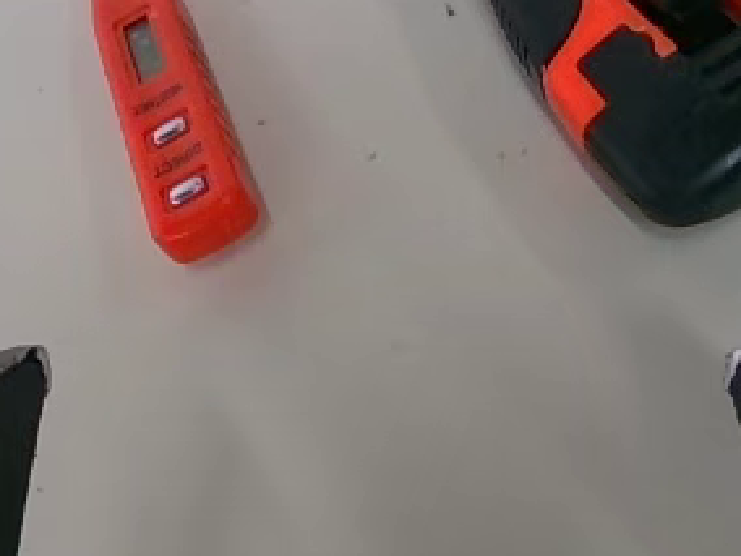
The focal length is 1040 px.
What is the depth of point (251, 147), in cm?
16.2
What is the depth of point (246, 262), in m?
0.153
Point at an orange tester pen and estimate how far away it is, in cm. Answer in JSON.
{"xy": [199, 199], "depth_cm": 15.2}
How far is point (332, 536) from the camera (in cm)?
13.4
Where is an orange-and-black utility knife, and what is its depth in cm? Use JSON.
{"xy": [664, 27], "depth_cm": 14.1}
